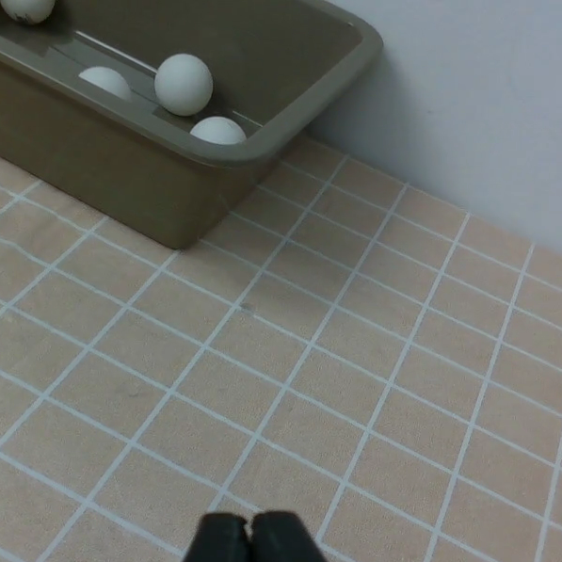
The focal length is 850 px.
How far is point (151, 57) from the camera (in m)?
0.636
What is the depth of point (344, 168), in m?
0.617
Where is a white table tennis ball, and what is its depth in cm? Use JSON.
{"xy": [184, 83], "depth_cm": 58.1}
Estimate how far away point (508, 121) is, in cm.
56.8
